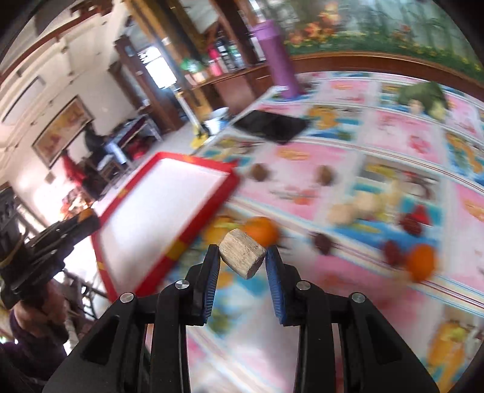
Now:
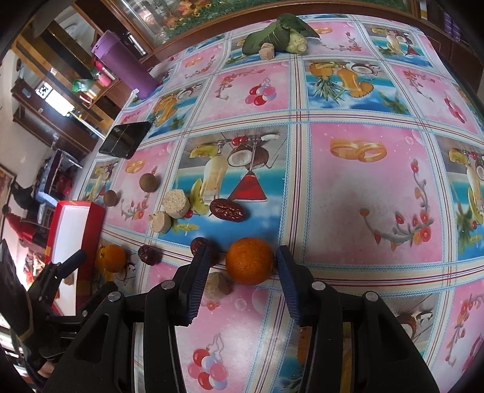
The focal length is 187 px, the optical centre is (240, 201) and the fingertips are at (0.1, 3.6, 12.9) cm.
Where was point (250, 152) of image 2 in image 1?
[421, 187]
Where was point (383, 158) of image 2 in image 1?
out of view
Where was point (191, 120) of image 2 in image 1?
[362, 139]
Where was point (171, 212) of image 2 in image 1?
[356, 210]
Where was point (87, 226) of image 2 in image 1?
[221, 189]
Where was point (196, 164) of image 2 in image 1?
[374, 178]
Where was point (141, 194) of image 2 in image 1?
[305, 183]
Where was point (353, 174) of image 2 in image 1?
[474, 226]
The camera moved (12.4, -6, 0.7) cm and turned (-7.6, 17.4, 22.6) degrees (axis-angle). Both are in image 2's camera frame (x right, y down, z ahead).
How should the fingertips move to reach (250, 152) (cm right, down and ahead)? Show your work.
Same point in image 1: (421, 187)
Lens distortion: too large to triangulate
Depth by eye ≈ 17.5 cm
Right of the camera ≈ 0.9 cm
Down from the camera ≈ -4.8 cm
From the fingertips = (right, down, depth) - fingertips = (0.9, -4.8, 17.5) - (0.1, 3.6, 12.9) = (0.8, -8.4, 4.6) cm
If I closed now, would that point be between the fingertips? no
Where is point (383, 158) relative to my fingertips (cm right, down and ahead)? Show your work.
Same point in image 1: out of view, so can't triangulate
Depth by eye ≈ 12.2 cm
Right of the camera ≈ 12.3 cm
Down from the camera ≈ -3.7 cm
From the fingertips = (right, down, depth) - fingertips = (12.3, -3.7, 12.2) - (0.1, 3.6, 12.9) = (12.2, -7.3, -0.7) cm
If I closed now, would that point be between the fingertips? no
